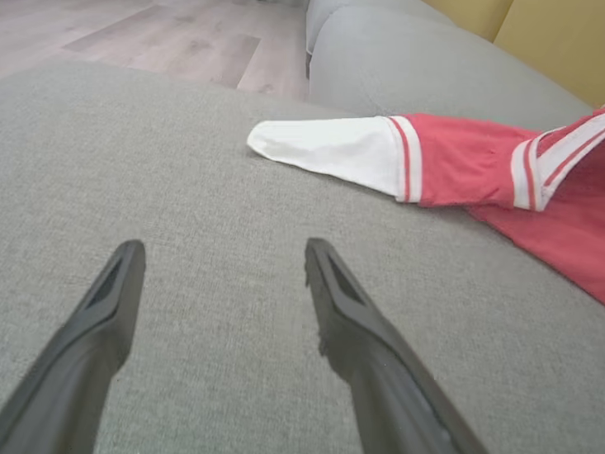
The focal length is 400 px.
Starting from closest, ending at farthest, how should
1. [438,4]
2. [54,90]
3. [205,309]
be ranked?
[205,309] → [54,90] → [438,4]

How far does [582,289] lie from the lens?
0.288 m

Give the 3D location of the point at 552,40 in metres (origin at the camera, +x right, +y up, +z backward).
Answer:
(0.697, 0.526, -1.247)

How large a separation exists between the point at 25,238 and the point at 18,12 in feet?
7.076

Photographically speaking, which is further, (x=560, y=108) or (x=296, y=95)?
(x=296, y=95)

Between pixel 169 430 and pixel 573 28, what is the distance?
141.0 cm

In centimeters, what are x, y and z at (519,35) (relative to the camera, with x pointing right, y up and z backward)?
(69.6, 62.5, -142.4)

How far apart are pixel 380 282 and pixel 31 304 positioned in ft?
0.611

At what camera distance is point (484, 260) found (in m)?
0.285

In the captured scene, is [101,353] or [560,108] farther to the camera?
[560,108]

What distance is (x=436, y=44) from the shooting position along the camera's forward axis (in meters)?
1.039

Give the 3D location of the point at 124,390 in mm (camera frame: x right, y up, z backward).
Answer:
(-75, -70, -161)

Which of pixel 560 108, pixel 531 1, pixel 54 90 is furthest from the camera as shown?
pixel 531 1

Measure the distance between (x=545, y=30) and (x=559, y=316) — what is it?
4.364 ft

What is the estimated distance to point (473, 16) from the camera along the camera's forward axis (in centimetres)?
174.6

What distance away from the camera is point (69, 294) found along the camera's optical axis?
0.181 m

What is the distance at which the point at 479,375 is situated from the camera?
0.711ft

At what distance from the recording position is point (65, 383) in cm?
6.0

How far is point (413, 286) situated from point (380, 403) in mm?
186

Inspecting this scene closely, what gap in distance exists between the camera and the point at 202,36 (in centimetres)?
201.4

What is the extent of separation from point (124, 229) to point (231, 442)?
12.8cm

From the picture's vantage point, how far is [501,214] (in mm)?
318

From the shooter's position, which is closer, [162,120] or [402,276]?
[402,276]
